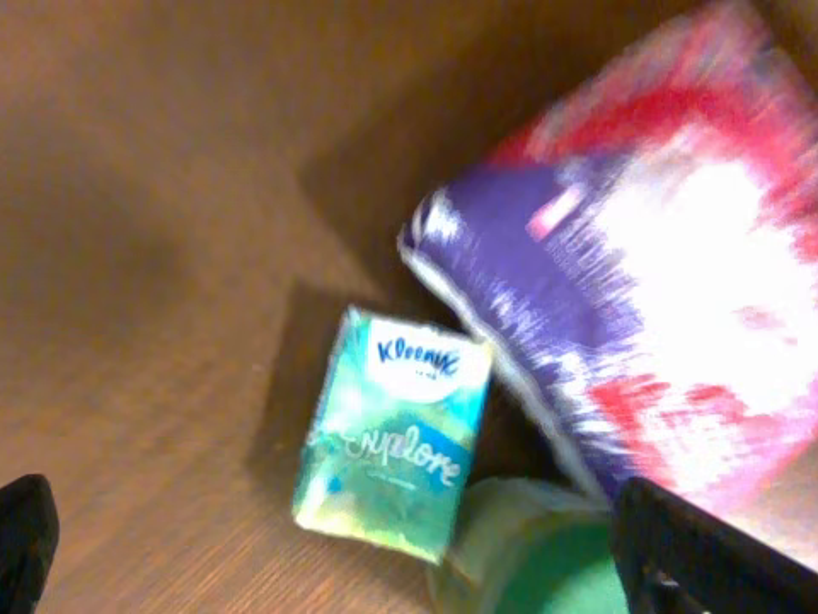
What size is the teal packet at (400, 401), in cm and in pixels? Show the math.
Physical size ≈ 7.3 cm
Opposite edges: (364, 540), (421, 324)
Size in the image = √((421 − 364)² + (540 − 324)²) = 223 px
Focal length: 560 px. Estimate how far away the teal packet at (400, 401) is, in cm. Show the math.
Depth = focal length × physical size / size in the image = 560 × 7.3 / 223 = 18.3 cm
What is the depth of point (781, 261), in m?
0.165
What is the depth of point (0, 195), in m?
0.202
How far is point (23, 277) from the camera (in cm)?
20.1
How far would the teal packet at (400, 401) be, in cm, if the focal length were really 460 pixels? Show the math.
Depth = focal length × physical size / size in the image = 460 × 7.3 / 223 = 15.1 cm
